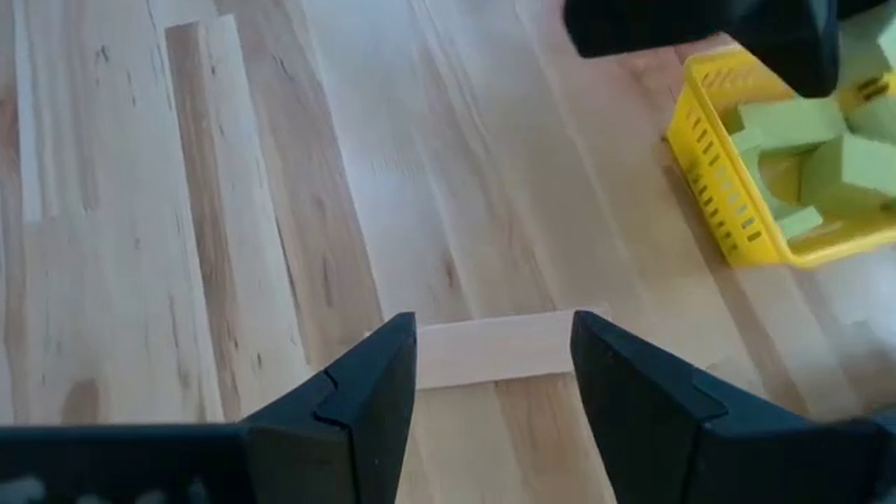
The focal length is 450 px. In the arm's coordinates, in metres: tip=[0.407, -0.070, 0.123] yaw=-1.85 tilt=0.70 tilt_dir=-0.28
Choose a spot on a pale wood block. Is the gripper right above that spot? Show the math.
Pale wood block: pixel (493, 345)
Spot straight below the gripper: (474, 375)
Offset right in the image ≈ 0.010 m
Offset up in the image ≈ 0.015 m
Image right, in the arm's axes = (cos(yaw), sin(yaw)) = (cos(-1.85), sin(-1.85)) = (-0.276, -0.961)
Image up, in the arm's axes = (-sin(yaw), cos(yaw)) = (0.961, -0.276)
Move = offset right * image right + offset up * image up = 0.010 * (-0.276, -0.961) + 0.015 * (0.961, -0.276) = (0.012, -0.014) m
Target = tip + move = (0.407, -0.070) + (0.012, -0.014) = (0.419, -0.084) m
Distance to move = sqrt(0.012^2 + (-0.014)^2) = 0.018 m
Lined up (within 0.02 m)? 0.018 < 0.02, so yes
